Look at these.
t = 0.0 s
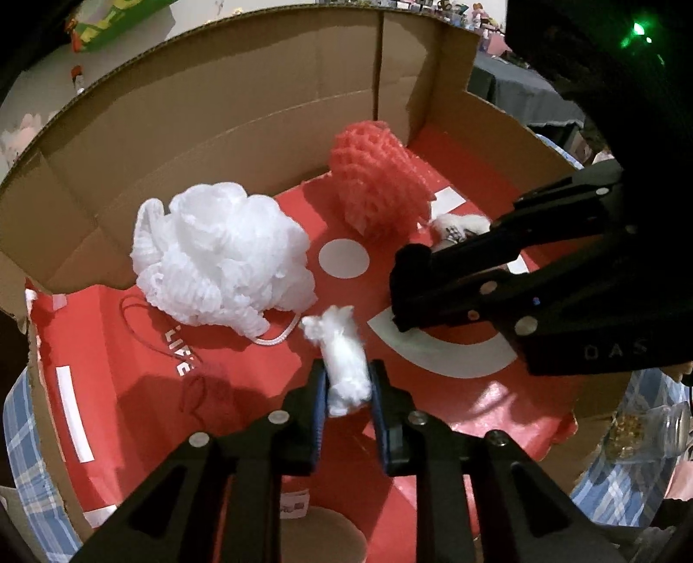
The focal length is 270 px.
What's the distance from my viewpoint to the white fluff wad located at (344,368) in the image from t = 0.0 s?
10.4cm
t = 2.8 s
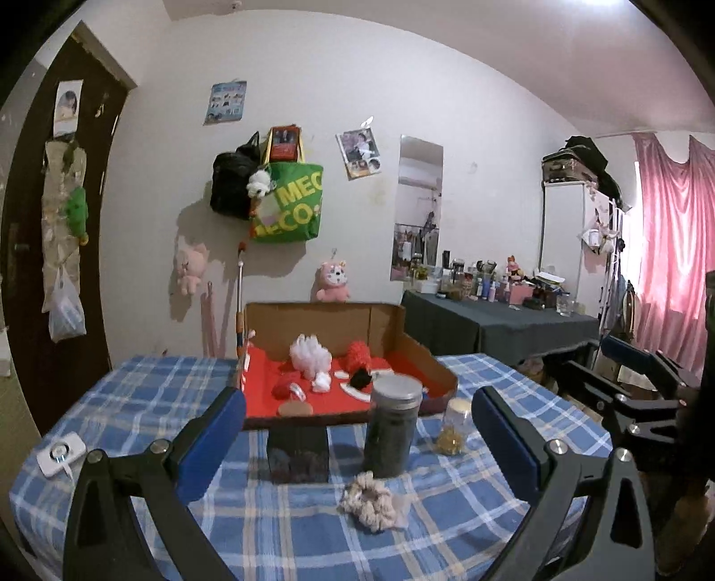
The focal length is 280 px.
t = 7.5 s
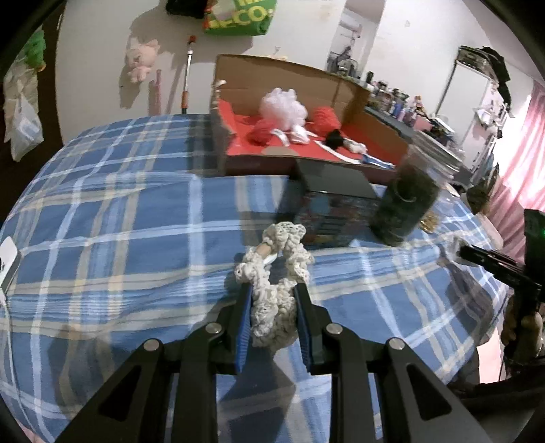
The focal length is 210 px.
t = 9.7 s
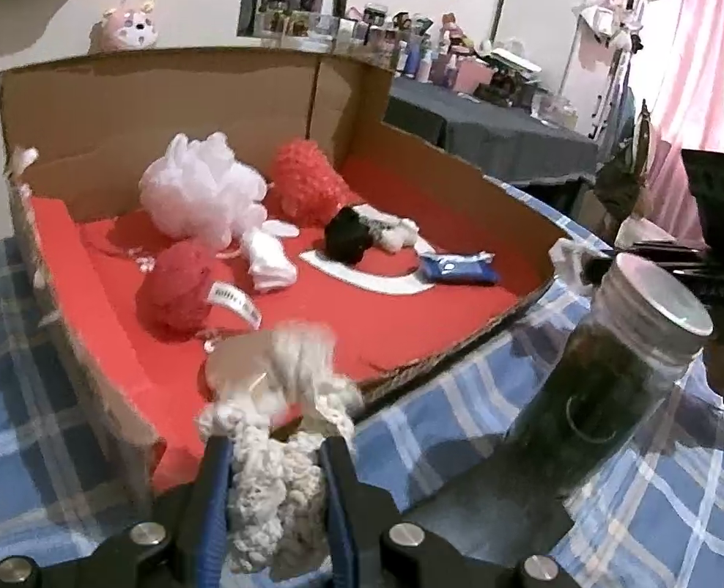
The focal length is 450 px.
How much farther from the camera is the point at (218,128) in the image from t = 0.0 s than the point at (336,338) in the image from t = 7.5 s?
4.5cm
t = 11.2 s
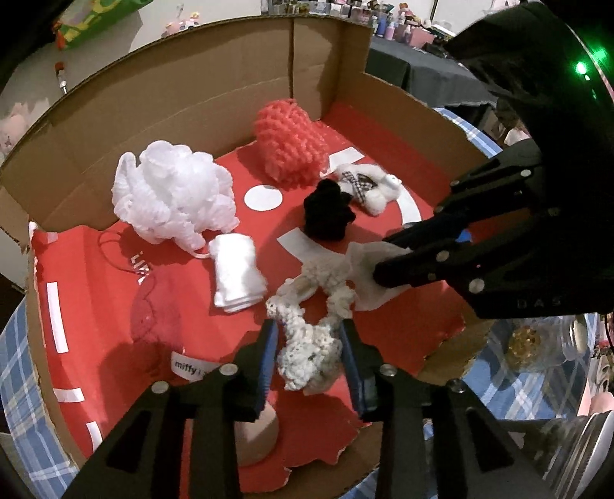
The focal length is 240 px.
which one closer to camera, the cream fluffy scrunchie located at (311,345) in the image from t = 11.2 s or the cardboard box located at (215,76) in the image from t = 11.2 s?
the cream fluffy scrunchie
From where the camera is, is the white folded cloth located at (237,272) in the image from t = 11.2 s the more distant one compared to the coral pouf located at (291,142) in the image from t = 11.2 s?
no
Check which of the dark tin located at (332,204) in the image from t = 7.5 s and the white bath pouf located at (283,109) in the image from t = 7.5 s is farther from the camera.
the white bath pouf
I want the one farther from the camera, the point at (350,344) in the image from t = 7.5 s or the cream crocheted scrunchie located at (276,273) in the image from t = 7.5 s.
the cream crocheted scrunchie located at (276,273) in the image from t = 7.5 s
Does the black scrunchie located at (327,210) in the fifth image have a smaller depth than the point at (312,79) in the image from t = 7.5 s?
yes
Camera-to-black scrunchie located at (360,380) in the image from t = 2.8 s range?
51.5cm
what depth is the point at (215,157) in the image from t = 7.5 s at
25.5cm
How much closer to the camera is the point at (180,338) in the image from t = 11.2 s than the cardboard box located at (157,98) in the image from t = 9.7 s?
16.6cm
